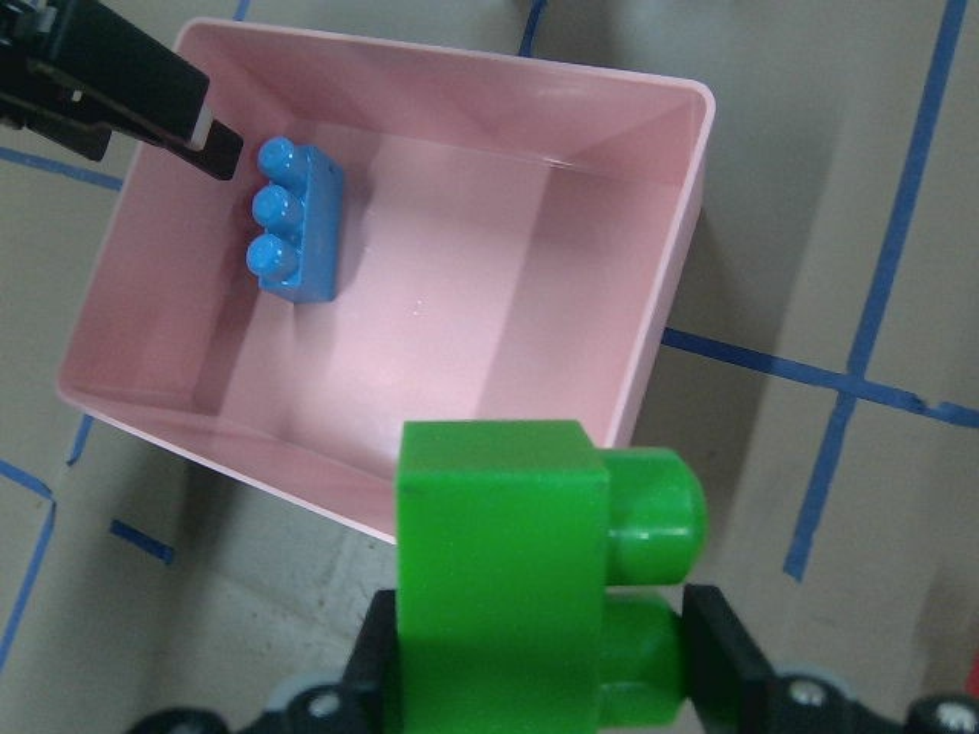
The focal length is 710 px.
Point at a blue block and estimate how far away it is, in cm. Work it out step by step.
Position in the image: (297, 210)
Endpoints: (289, 300), (300, 146)
Size in pixels = sqrt((300 - 289)^2 + (300 - 146)^2) = 154 px
True size: about 9.8 cm
Depth = focal length * true size / size in pixels = 710 * 9.8 / 154 = 45.2 cm
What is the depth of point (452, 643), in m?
0.129
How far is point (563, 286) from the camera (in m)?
0.429
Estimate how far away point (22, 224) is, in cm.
59.5
